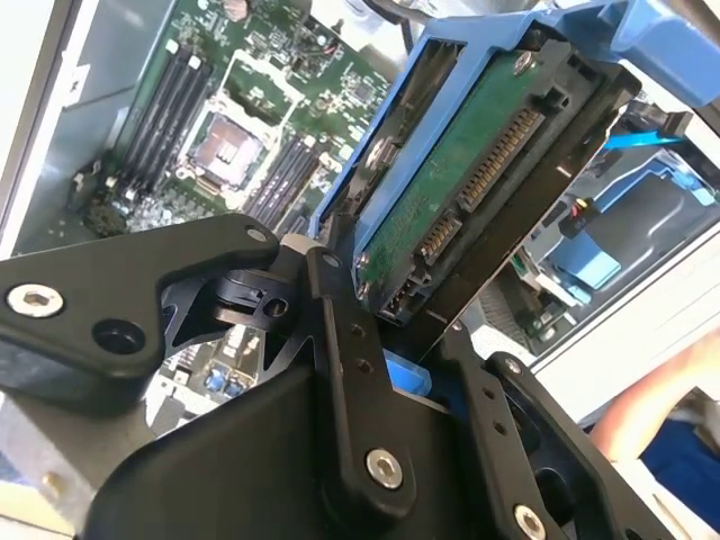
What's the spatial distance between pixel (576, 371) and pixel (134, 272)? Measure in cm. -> 65.4
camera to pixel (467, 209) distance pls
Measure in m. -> 0.102
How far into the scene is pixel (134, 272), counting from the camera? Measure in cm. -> 7.9
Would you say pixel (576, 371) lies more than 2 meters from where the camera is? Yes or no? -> No
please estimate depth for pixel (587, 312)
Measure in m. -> 0.357
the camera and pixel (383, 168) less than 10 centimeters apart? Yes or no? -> No
